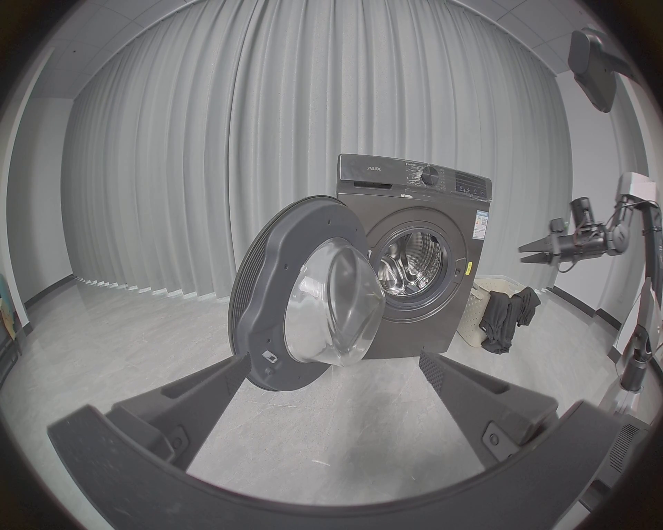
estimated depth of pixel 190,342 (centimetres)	77.7
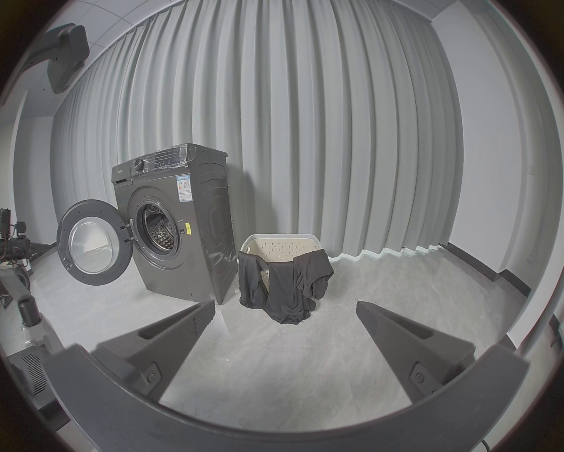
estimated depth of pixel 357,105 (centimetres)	87.1
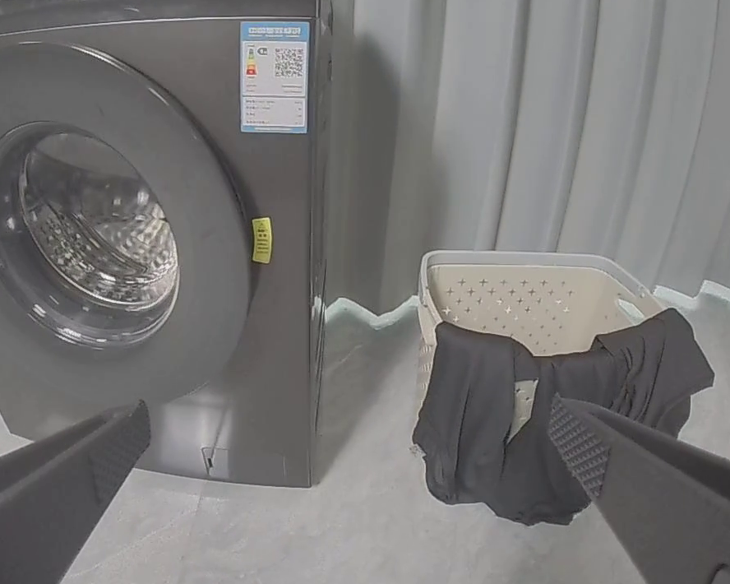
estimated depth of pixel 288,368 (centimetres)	55.6
